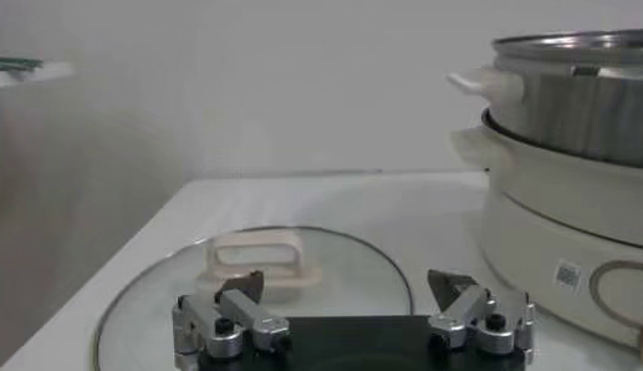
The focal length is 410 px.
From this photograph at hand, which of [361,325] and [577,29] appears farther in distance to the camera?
[577,29]

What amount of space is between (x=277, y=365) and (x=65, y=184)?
2.477 feet

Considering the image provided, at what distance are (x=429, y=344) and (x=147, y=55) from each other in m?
0.65

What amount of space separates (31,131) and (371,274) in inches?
25.73

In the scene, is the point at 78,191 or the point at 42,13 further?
the point at 78,191

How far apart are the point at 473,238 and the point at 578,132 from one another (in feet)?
0.73

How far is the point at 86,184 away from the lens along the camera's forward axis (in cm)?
74.2

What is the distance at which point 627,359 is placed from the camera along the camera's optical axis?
0.30 m

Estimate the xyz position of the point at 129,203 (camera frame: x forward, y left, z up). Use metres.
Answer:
(0.750, 0.351, -0.033)

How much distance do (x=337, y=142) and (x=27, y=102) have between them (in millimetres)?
528

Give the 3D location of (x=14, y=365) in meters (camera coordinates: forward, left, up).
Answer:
(0.332, 0.249, -0.145)

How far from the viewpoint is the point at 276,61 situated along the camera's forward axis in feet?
2.10

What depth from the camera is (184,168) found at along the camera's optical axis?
718mm

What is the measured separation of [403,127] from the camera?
0.67 metres

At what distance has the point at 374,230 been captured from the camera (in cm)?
51.0

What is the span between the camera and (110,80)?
669 millimetres

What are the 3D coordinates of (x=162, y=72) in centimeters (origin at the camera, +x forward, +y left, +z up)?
(65.9, 25.7, 18.2)

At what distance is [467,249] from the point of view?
0.46 metres

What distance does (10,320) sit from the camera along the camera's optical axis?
2.857ft

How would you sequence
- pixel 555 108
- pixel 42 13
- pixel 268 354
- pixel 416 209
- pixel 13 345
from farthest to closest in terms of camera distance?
pixel 13 345
pixel 42 13
pixel 416 209
pixel 555 108
pixel 268 354

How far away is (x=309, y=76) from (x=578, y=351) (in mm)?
501

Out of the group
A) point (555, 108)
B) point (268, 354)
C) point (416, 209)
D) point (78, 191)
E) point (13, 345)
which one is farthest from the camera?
point (13, 345)
